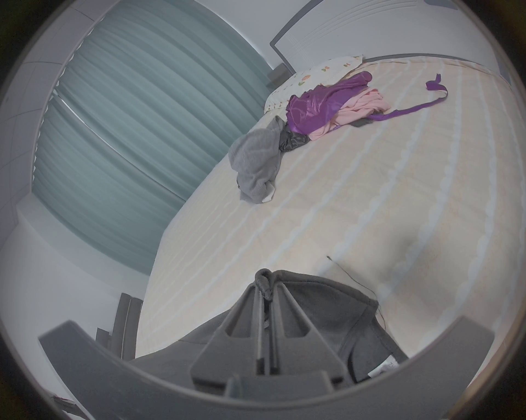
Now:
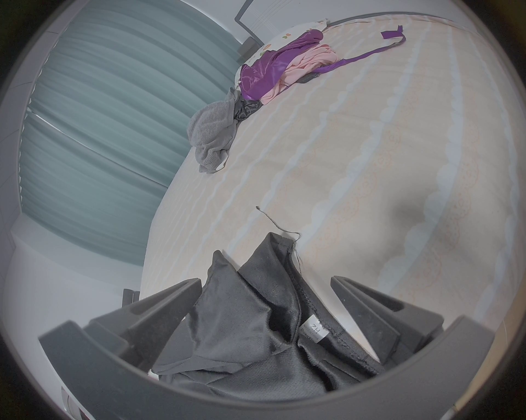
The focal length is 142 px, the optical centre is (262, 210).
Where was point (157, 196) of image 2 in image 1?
[172, 206]
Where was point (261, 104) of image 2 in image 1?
[309, 139]
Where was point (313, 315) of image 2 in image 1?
[390, 355]
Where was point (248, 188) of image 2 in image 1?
[314, 234]
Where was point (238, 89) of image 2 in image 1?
[284, 119]
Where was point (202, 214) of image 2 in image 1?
[245, 247]
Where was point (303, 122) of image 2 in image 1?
[370, 175]
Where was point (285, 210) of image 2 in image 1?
[363, 265]
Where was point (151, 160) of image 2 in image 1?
[172, 171]
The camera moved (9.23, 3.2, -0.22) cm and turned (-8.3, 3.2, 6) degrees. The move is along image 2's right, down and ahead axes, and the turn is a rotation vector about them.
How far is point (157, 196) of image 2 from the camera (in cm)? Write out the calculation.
Same point in image 1: (172, 206)
Lens distortion: too large to triangulate
Depth by eye ≈ 141.5 cm
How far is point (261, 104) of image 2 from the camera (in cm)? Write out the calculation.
Same point in image 1: (309, 139)
Lens distortion: too large to triangulate
Depth by eye ≈ 34.3 cm
